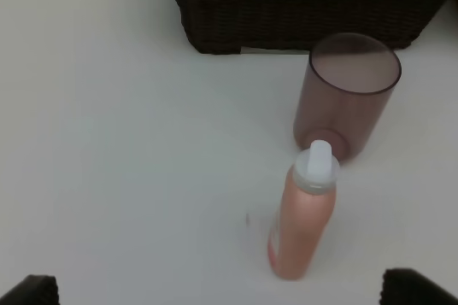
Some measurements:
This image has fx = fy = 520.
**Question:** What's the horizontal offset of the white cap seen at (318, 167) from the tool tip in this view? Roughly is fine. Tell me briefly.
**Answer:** 0.07 m right.

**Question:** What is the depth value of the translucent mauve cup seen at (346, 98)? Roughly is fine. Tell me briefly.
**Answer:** Somewhere near 0.38 m.

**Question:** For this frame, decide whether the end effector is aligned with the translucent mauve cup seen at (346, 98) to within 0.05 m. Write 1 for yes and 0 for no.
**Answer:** 0

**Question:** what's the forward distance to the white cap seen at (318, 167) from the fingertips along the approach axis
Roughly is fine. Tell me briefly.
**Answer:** Roughly 0.19 m ahead of the tips.

